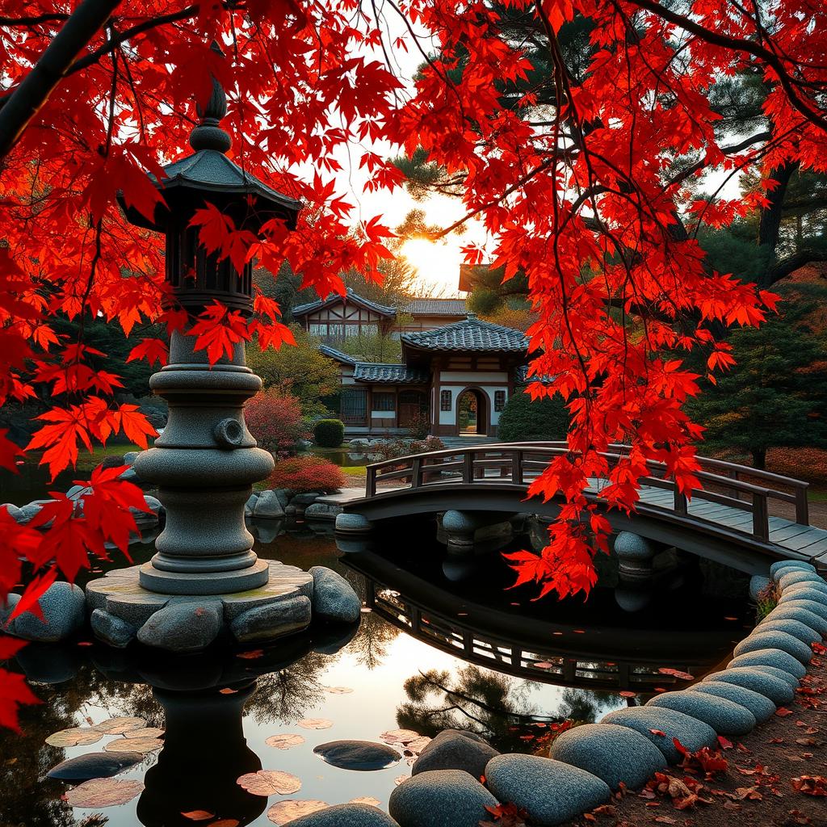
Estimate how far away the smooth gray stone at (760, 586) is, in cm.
692.6
